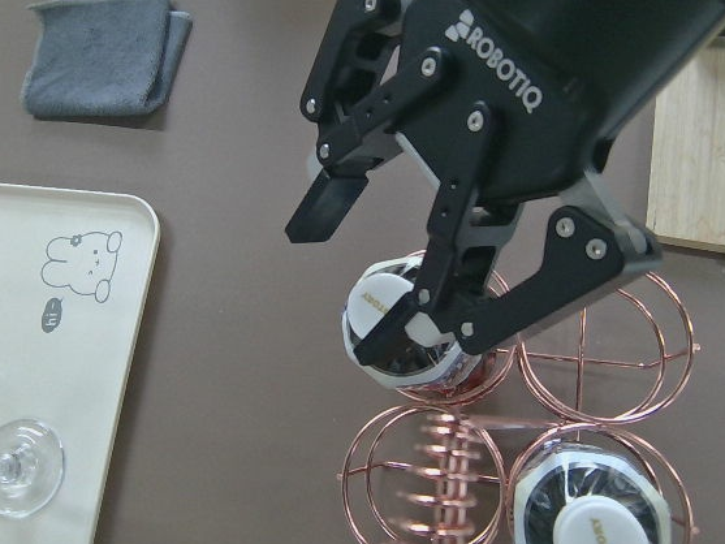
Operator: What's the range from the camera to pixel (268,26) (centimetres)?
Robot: 53.4
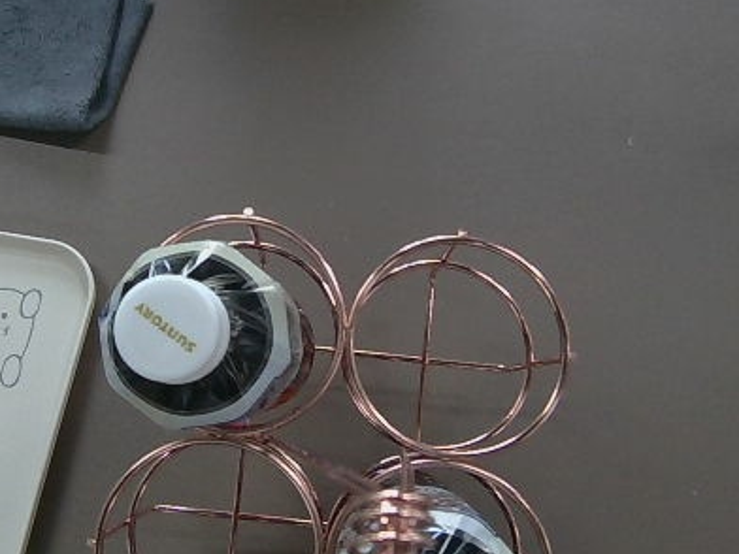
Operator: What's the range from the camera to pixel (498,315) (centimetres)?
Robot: 50.5
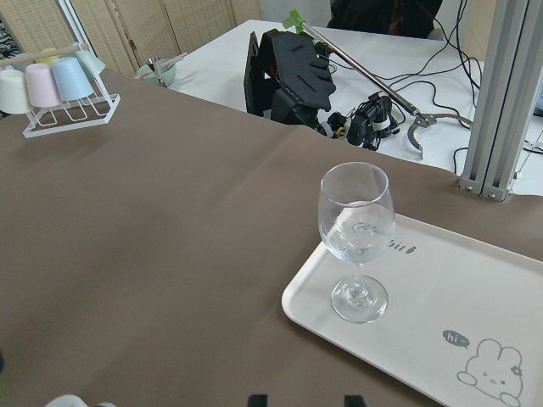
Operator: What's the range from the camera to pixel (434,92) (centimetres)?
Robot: 101.0
